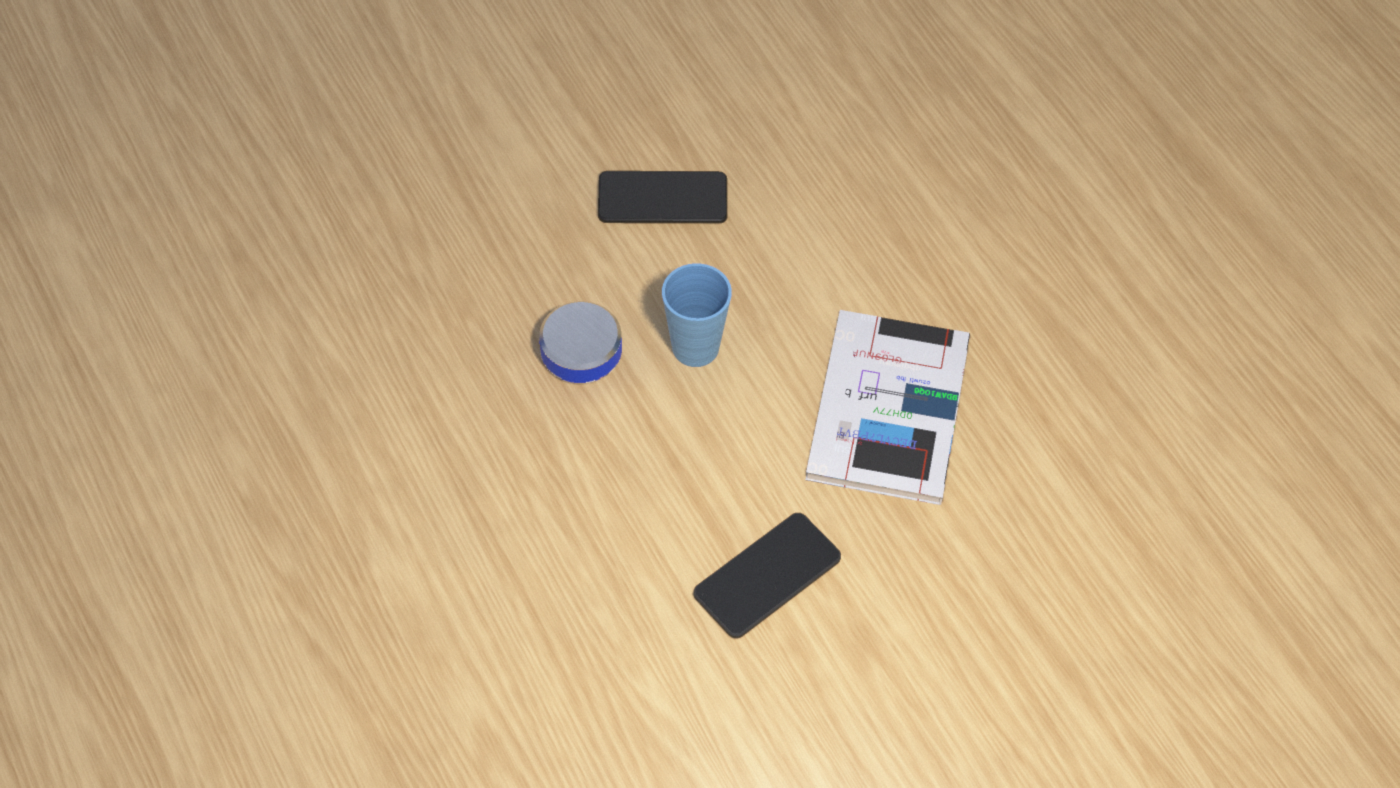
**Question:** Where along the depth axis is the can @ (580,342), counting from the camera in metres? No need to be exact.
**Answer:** The range from the camera to the can @ (580,342) is 2.2 m.

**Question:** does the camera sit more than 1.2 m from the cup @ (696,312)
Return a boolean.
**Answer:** true

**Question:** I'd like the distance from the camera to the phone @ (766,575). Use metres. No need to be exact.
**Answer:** The depth of the phone @ (766,575) is 2.1 m.

